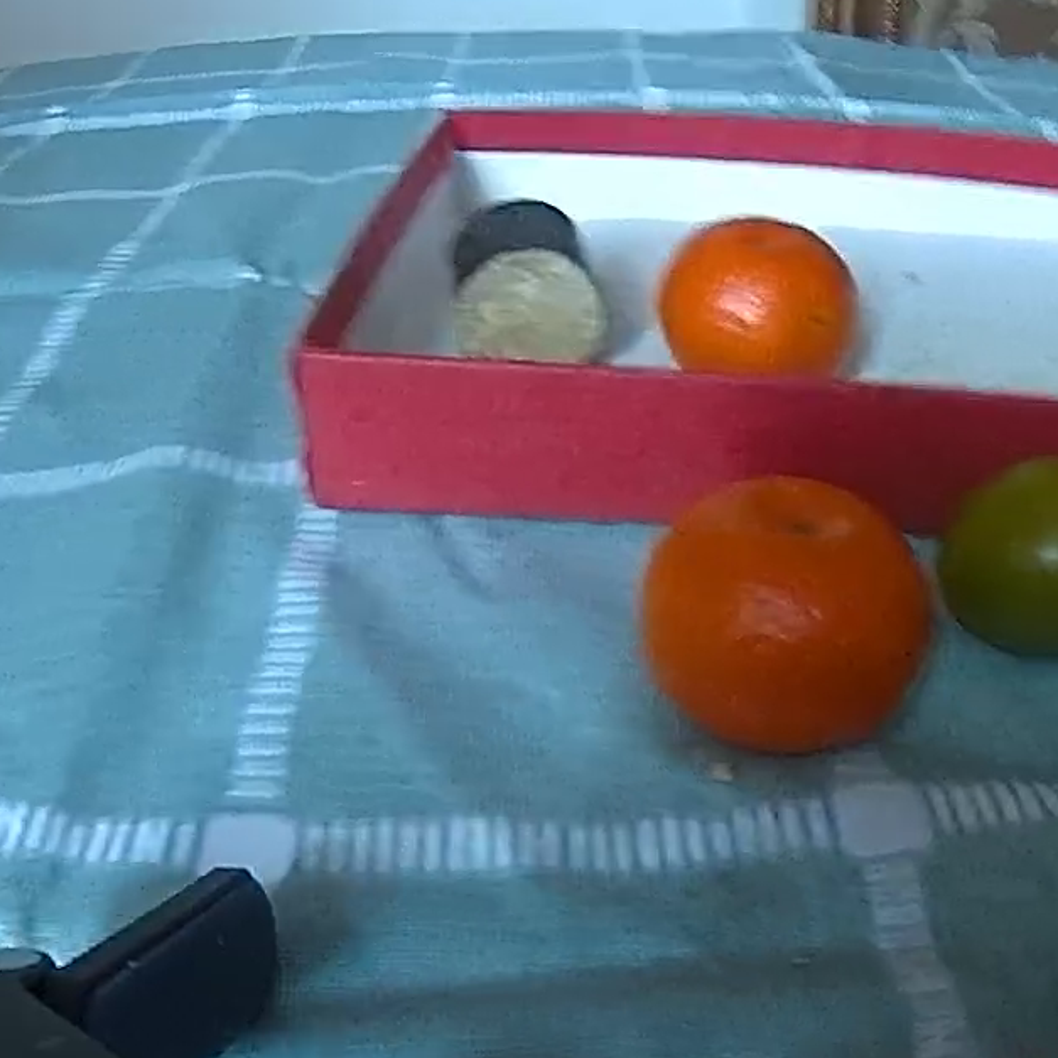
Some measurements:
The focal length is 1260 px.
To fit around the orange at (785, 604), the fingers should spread 1.7 inches.
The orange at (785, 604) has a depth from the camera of 6.8 inches.
